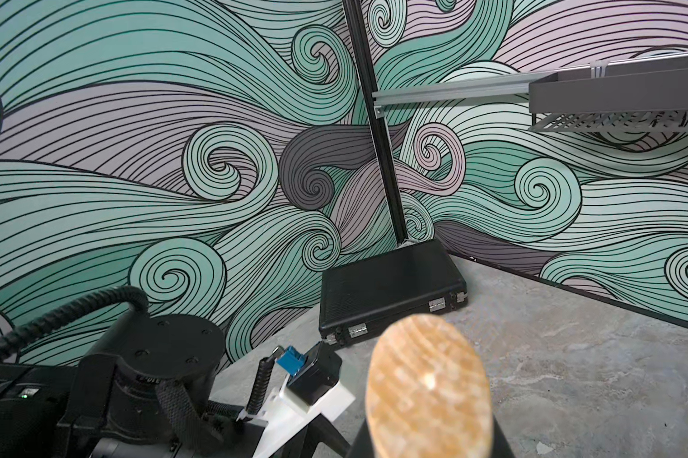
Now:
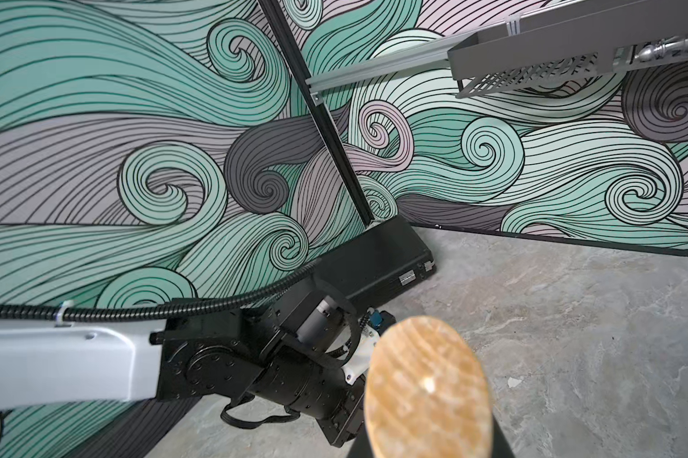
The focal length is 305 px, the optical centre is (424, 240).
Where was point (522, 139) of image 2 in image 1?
[582, 187]
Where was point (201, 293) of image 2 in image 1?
[230, 275]
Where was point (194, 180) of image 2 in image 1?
[251, 164]
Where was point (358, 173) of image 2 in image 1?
[402, 190]
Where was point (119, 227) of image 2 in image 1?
[173, 193]
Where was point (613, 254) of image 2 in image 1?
[668, 329]
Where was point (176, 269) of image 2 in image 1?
[214, 246]
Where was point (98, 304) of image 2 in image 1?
[135, 264]
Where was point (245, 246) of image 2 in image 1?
[281, 238]
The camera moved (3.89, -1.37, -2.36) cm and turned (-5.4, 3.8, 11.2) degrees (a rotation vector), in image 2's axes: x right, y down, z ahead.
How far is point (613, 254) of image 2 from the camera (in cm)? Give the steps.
In image 1: (668, 329)
Lens distortion: small
With the camera's turn undone = (668, 329) rotated by (5.4, -3.8, -11.2) degrees = (642, 252)
Parallax in x = 642 - 613 = 29 px
Pixels from centre = 642 - 424 = 218 px
Depth = (focal length * move right - pixels from centre * move ahead) / parallax = (305 * 3.89 - 218 * (-2.36)) / 29 = (1186.45 - (-514.48)) / 29 = 1700.93 / 29 = 58.7 cm
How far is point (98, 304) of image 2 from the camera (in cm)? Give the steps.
In image 1: (135, 264)
Lens distortion: small
With the camera's turn undone = (135, 264) rotated by (5.4, -3.8, -11.2) degrees = (106, 297)
Parallax in x = 106 - 98 = 8 px, too small to triangulate
Depth by eye ~ 53.0 cm
